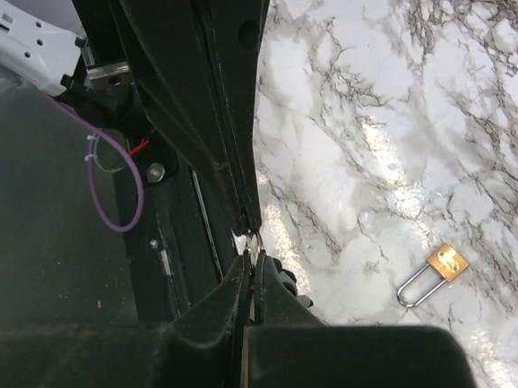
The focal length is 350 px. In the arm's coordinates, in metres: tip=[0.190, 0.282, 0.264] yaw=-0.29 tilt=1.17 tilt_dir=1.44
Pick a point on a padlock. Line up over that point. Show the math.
Padlock: pixel (434, 271)
Spot straight below the gripper: (344, 292)
Error right in the picture ≈ 0.090 m
Error up in the picture ≈ 0.017 m
Picture right, in the arm's axes = (cos(yaw), sin(yaw)) = (cos(-0.29), sin(-0.29)) = (0.958, -0.286)
Picture up, in the arm's axes = (-sin(yaw), cos(yaw)) = (0.286, 0.958)
Move = error right × picture right + error up × picture up = 0.090 × (0.958, -0.286) + 0.017 × (0.286, 0.958) = (0.091, -0.009) m
Goal = tip + move = (0.190, 0.282) + (0.091, -0.009) = (0.281, 0.273) m
Distance to move = √(0.091² + (-0.009)²) = 0.091 m
Lined up to begin with (within 0.02 m)? 0.091 ≥ 0.02, so no
